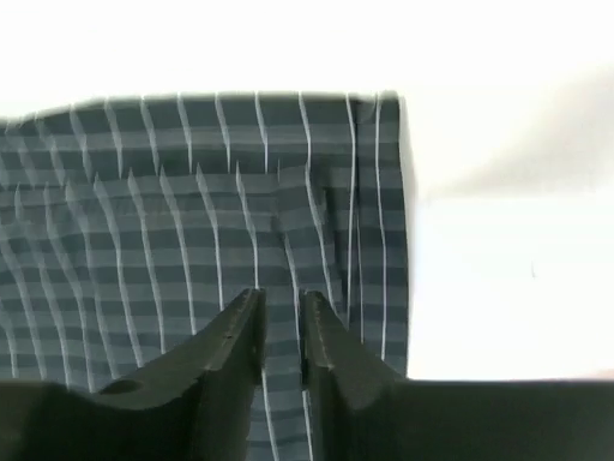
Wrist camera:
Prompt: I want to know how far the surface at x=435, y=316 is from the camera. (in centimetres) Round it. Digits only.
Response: 19

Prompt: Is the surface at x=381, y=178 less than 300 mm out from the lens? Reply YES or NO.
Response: YES

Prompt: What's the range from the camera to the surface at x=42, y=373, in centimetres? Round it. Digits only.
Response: 25

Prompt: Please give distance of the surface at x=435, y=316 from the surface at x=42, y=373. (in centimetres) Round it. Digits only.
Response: 21

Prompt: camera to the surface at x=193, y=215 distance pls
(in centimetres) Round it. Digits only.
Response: 20

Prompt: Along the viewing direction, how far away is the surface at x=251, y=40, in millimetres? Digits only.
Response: 176

